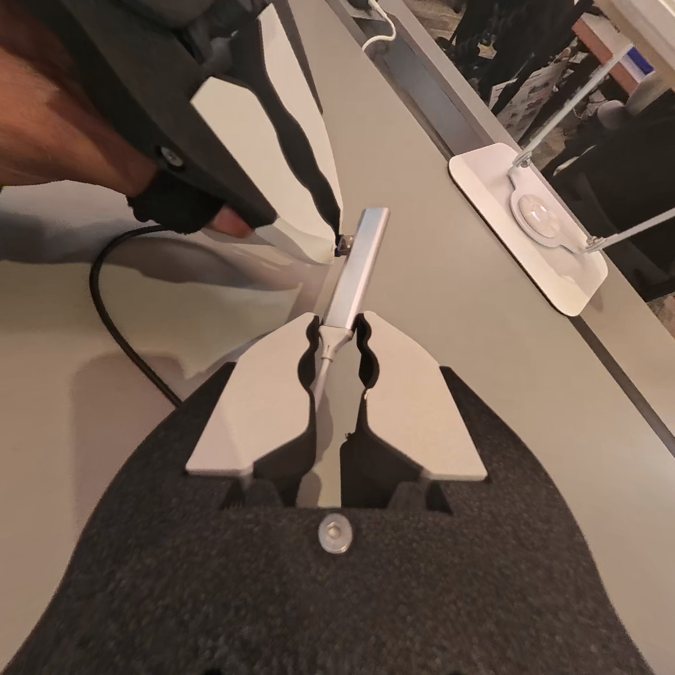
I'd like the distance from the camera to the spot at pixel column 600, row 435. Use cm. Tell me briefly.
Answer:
Looks like 26.3 cm.
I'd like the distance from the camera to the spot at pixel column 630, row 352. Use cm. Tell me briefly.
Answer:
Looks like 33.0 cm.
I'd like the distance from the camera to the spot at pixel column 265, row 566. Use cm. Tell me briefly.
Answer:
Looks like 4.5 cm.
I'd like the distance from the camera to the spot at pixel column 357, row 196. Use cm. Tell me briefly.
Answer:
Looks like 25.6 cm.
